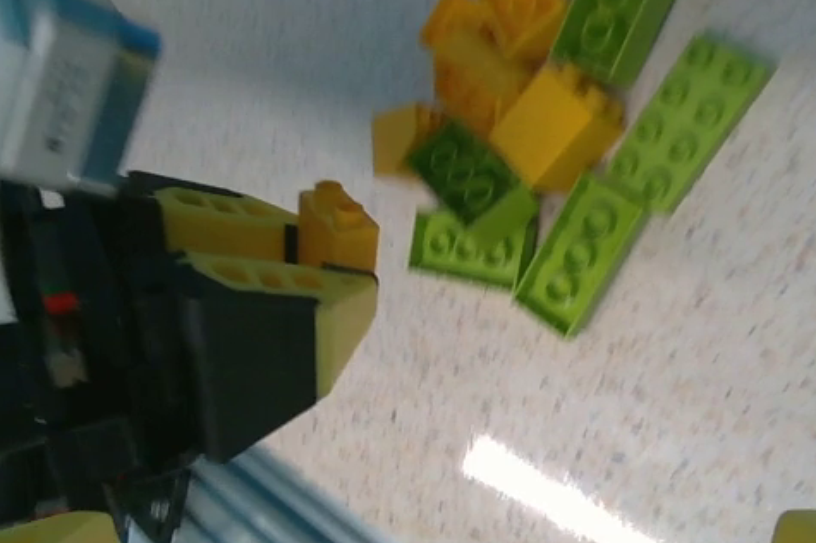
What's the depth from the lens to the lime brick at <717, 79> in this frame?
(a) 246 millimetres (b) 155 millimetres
(a) 246 millimetres
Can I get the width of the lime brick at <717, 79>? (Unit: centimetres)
3.1 centimetres
